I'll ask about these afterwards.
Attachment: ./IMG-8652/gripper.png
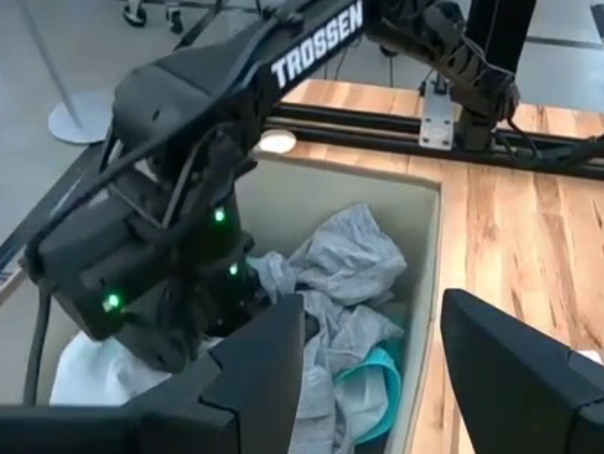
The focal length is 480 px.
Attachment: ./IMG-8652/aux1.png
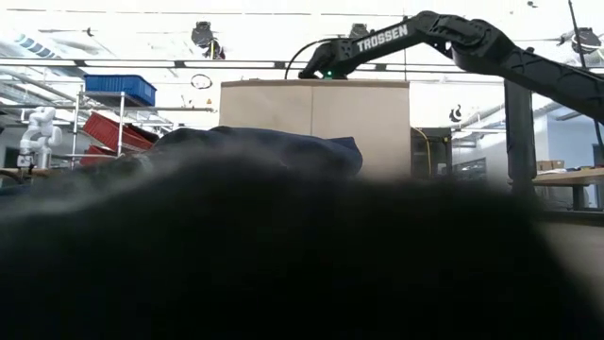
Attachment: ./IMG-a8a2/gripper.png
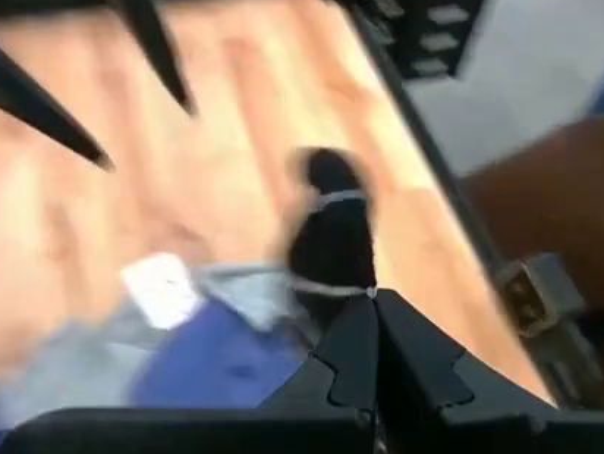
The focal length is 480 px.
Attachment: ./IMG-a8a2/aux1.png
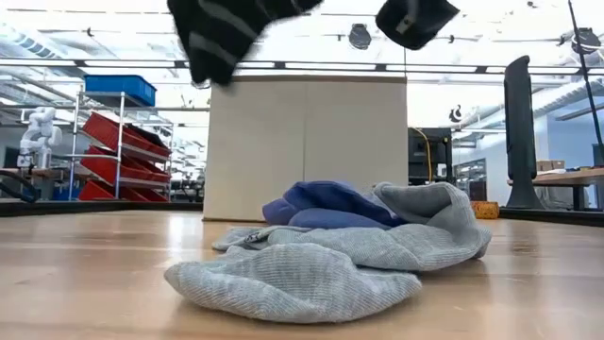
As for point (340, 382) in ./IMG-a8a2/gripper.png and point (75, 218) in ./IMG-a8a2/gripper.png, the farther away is point (75, 218) in ./IMG-a8a2/gripper.png.
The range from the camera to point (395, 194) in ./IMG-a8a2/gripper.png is 400 mm.
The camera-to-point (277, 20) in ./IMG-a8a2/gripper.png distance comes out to 513 mm.
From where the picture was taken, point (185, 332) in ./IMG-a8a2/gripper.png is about 318 mm away.
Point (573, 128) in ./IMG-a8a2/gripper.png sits 590 mm from the camera.
